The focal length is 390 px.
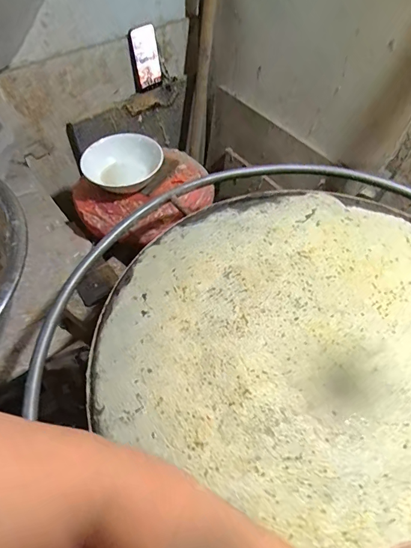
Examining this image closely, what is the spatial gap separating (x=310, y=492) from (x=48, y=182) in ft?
3.357

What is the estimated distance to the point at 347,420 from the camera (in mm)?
469

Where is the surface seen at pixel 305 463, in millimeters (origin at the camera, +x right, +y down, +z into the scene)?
(113, 213, 439)

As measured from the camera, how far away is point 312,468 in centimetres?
43.7

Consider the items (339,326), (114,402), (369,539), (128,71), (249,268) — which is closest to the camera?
(369,539)

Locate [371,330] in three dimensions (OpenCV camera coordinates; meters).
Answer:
(0.231, 0.078, 0.545)

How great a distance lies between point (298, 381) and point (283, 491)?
12.9 cm

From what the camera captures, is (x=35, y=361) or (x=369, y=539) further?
(x=35, y=361)

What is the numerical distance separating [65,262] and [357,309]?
2.004 feet

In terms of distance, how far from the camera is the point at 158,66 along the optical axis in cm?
112.0

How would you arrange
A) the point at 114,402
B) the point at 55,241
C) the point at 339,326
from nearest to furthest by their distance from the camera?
the point at 114,402 → the point at 339,326 → the point at 55,241

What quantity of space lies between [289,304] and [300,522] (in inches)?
10.61

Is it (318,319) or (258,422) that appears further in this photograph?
(318,319)

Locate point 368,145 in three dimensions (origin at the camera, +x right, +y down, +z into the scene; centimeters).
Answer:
(38.4, -30.3, 92.2)

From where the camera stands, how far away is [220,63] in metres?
1.167

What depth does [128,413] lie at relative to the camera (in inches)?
18.66

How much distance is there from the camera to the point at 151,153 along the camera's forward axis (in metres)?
0.981

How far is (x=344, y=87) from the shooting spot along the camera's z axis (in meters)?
0.919

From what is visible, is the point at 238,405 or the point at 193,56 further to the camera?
the point at 193,56

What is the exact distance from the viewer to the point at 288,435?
0.458 metres

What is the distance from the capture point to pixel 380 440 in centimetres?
45.6

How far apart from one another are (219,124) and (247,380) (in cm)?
104.1

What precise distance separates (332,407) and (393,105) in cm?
67.7
